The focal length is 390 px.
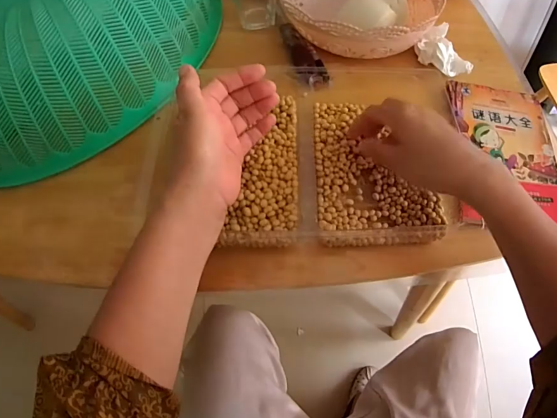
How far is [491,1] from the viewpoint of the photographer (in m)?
1.045

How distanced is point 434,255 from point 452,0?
50.5 centimetres

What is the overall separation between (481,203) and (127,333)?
290 millimetres

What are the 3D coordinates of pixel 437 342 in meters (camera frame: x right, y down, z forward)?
(0.271, 0.237, 0.607)

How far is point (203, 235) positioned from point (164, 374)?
12.4 centimetres

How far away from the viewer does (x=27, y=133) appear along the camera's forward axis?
1.291ft

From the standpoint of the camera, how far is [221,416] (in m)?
0.501

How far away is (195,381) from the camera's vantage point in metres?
0.550

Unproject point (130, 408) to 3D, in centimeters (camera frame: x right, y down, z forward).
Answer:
(-11.0, 15.2, 24.9)

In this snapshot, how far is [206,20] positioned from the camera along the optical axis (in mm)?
532

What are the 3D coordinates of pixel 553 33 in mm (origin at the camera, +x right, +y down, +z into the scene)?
(1075, -647, 1116)

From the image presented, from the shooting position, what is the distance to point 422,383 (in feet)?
1.767

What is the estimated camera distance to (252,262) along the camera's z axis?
38.0 cm

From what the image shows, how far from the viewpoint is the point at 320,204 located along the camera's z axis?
0.392 m

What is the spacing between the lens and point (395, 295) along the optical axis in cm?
103.3
